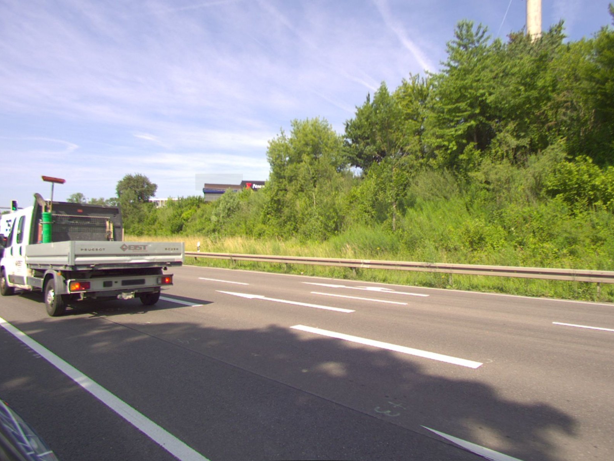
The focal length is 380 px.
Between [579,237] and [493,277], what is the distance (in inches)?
178

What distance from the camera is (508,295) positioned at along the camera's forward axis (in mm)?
10746

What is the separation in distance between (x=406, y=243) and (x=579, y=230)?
7265mm

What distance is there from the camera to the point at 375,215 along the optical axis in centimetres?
2633

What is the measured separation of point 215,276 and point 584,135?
71.4 ft

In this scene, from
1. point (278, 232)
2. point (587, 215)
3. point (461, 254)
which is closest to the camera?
point (461, 254)

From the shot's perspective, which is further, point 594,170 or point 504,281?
point 594,170

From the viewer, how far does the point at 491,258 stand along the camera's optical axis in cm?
1615

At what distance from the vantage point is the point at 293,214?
122 ft

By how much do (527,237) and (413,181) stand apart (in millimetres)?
15455

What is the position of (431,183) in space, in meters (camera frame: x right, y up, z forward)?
(8.15, 2.99, 24.91)

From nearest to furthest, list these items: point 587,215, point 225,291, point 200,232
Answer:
point 225,291 < point 587,215 < point 200,232

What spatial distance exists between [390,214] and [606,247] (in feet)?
33.7

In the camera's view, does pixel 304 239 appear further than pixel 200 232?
No

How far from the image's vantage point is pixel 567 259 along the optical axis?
14404 mm

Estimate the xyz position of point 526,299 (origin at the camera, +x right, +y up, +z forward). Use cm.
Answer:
(574, -175, 987)

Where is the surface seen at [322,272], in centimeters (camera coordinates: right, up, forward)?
(70, -185, 1723)

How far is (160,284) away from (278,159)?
4383cm

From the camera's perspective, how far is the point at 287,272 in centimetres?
1794

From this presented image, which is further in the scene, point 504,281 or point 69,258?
point 504,281

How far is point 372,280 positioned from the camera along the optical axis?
14.9 m

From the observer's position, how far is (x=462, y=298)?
33.5 ft

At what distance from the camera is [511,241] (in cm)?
1579
